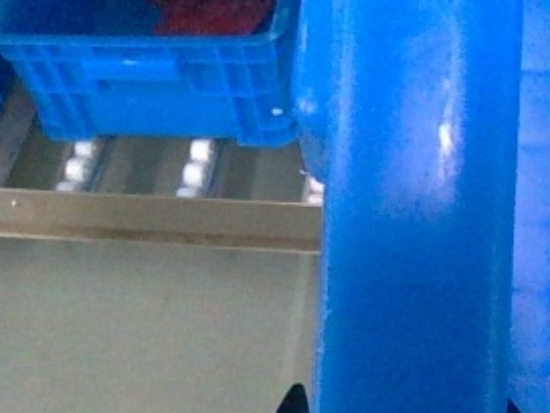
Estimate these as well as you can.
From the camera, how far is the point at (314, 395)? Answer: 6.8 centimetres
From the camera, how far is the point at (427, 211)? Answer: 6.9 centimetres
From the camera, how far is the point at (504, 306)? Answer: 6.8 centimetres
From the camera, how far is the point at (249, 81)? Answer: 85.7 centimetres
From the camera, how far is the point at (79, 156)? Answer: 97.6 centimetres
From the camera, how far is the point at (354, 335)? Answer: 6.8 centimetres
